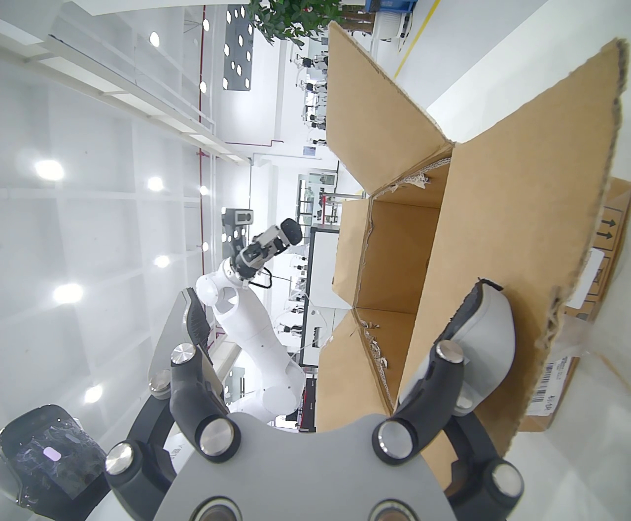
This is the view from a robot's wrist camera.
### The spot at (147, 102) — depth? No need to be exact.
Around 3.4 metres.

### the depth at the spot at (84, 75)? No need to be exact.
Around 2.7 metres.

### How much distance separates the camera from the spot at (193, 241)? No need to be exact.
Around 5.4 metres.

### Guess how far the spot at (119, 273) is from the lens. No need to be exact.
Around 3.8 metres.

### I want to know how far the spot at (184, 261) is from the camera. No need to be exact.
Around 5.1 metres.

